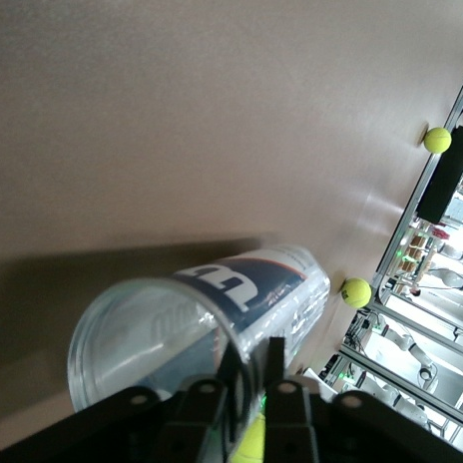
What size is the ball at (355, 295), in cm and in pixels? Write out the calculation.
Real size ≈ 6.5 cm
Edges: (355, 278), (355, 307)
Apparent size = 307 - 278 = 29 px
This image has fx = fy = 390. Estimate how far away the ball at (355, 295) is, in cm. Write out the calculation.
Depth = focal length * real size / apparent size = 390 * 6.5 / 29 = 87.4 cm
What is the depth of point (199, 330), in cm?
21.3
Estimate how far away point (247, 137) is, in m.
0.235
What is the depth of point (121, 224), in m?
0.172
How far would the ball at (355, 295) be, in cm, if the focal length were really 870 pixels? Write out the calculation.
Depth = focal length * real size / apparent size = 870 * 6.5 / 29 = 195.0 cm
